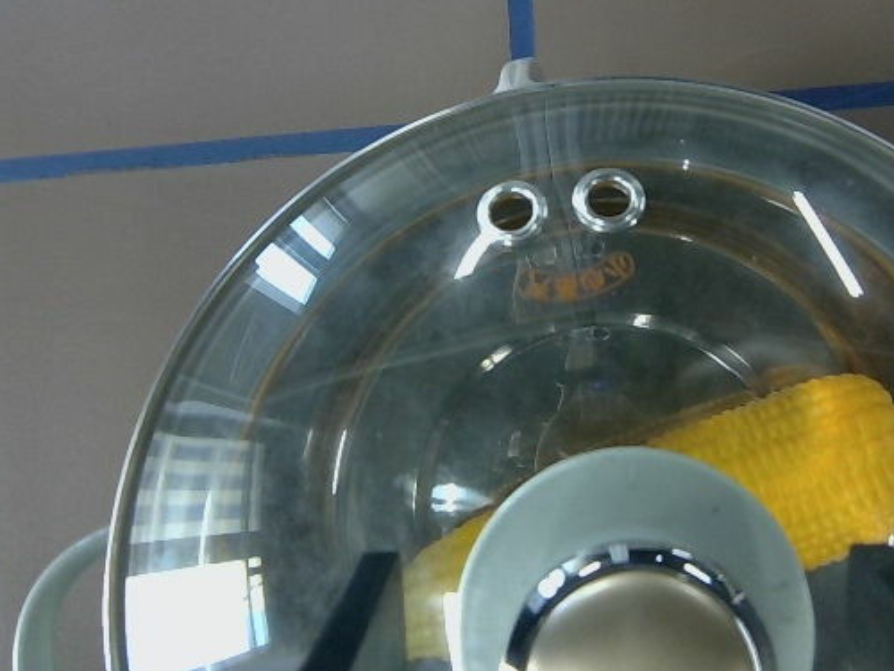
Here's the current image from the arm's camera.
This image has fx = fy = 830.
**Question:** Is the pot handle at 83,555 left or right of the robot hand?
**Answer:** left

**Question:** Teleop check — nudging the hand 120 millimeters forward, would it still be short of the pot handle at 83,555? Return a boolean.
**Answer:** false

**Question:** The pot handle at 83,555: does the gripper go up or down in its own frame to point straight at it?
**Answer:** down

